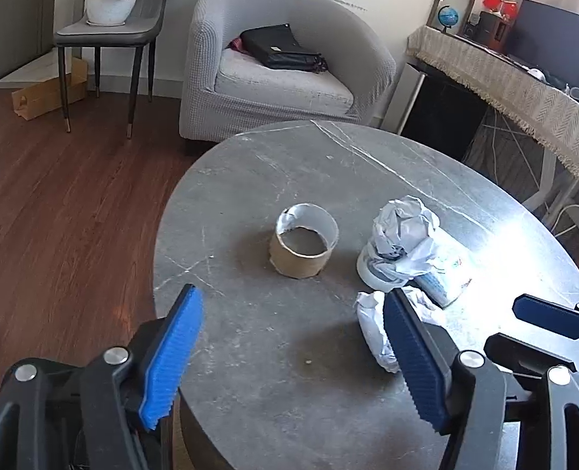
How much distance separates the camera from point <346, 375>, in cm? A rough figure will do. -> 17 centimeters
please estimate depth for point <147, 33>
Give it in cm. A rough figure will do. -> 96 centimeters
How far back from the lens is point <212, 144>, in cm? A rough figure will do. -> 129 centimeters
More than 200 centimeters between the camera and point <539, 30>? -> no
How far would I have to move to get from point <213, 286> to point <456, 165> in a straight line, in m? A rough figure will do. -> 0.40 meters
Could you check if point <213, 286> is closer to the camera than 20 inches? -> yes
